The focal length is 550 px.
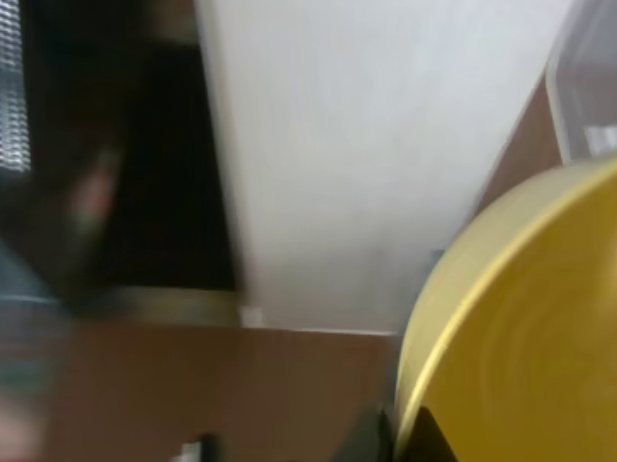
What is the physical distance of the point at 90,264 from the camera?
1.114 metres

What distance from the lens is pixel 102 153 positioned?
869mm

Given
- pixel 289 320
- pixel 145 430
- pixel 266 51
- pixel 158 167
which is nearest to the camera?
pixel 266 51

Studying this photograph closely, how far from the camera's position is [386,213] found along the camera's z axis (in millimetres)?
885

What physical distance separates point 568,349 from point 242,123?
2.121 feet

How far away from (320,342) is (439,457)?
1161 millimetres

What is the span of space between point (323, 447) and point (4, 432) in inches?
39.99

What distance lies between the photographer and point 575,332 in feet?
0.417

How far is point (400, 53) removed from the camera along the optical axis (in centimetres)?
60.9

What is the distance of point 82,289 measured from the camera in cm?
118.4

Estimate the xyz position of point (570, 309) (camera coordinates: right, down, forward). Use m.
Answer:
(0.063, 0.019, 0.125)

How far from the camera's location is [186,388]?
3.721 feet

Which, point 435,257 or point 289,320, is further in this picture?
point 289,320

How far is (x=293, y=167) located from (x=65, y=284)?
0.617m

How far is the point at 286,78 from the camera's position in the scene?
2.164 feet

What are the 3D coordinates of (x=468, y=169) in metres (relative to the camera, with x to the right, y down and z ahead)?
(0.232, -0.090, 0.775)

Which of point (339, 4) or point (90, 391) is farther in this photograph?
point (90, 391)

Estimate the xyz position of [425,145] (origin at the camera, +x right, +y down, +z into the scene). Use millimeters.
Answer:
(161, -117, 739)

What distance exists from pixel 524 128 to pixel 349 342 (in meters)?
0.710

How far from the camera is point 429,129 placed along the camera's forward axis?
0.712 metres

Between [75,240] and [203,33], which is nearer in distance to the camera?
[203,33]

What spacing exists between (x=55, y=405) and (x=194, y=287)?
0.324 meters

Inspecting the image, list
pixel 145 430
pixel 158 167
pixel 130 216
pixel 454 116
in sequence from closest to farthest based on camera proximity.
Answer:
1. pixel 454 116
2. pixel 158 167
3. pixel 130 216
4. pixel 145 430
